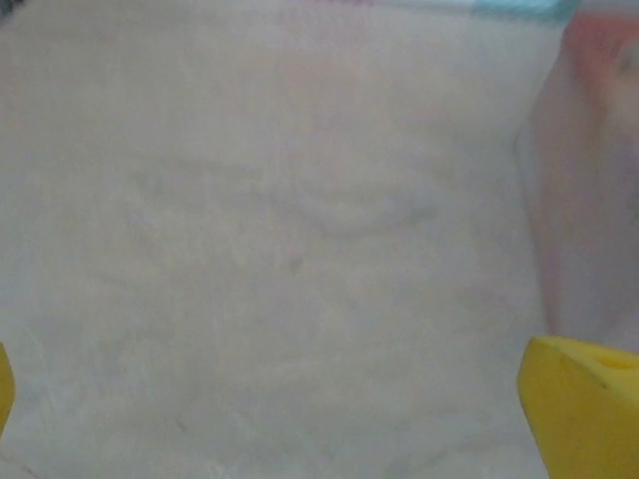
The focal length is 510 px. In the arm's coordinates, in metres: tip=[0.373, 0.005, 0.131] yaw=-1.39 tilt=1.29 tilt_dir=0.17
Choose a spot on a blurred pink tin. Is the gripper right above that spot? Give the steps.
Blurred pink tin: at (617, 160)
Going straight down, the gripper lands: below the image
Error right in the image ≈ 0.137 m
Error up in the image ≈ 0.100 m
Image right, in the arm's axes = (cos(yaw), sin(yaw)) = (cos(-1.39), sin(-1.39)) = (0.180, -0.984)
Image up, in the arm's axes = (-sin(yaw), cos(yaw)) = (0.984, 0.180)
Move = error right · image right + error up · image up = 0.137 · (0.180, -0.984) + 0.100 · (0.984, 0.180) = (0.123, -0.117) m
Goal = tip + move = (0.373, 0.005) + (0.123, -0.117) = (0.496, -0.112) m
Distance to move = √(0.123² + (-0.117)²) = 0.170 m
Lined up (within 0.02 m)? 0.170 ≥ 0.02, so no
